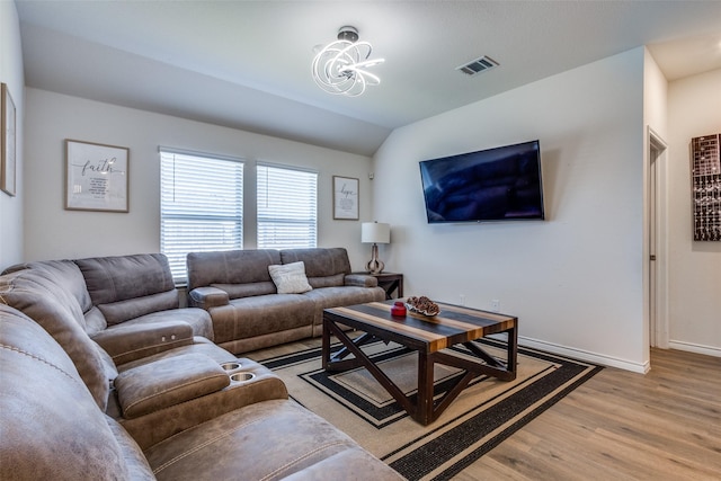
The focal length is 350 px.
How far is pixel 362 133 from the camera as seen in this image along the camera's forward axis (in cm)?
495

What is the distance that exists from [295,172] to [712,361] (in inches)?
188

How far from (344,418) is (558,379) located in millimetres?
1769

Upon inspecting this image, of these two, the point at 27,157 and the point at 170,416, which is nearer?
the point at 170,416

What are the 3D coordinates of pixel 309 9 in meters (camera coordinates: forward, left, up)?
(2.39, 0.35, 1.57)

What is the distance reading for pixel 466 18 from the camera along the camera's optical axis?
8.23 feet

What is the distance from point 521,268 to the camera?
3672 millimetres

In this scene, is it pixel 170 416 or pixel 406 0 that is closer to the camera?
pixel 170 416

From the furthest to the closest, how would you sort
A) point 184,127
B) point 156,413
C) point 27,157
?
point 184,127 > point 27,157 > point 156,413

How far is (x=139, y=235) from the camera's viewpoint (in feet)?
11.7

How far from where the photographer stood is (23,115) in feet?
9.41

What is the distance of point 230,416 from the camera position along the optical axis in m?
1.32

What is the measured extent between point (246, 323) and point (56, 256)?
5.81 feet

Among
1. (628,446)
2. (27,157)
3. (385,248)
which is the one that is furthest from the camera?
(385,248)

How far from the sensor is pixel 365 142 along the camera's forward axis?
5.16m

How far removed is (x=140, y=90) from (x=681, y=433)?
191 inches

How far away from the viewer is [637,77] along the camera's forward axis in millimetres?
2914

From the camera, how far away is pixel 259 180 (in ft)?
14.5

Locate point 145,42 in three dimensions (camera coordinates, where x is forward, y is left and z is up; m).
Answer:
(2.82, 1.72, 1.59)

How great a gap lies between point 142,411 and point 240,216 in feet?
10.7

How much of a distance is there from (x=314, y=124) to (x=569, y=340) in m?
3.71

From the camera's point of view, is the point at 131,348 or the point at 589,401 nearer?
the point at 131,348

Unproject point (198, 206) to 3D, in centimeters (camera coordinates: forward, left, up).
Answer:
(397, 183, 38)
